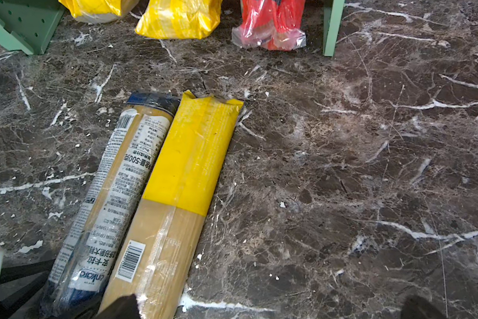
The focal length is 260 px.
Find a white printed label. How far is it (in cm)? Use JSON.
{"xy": [122, 193], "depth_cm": 32.1}
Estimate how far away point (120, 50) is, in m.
0.449
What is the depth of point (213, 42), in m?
0.439
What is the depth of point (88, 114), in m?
0.405
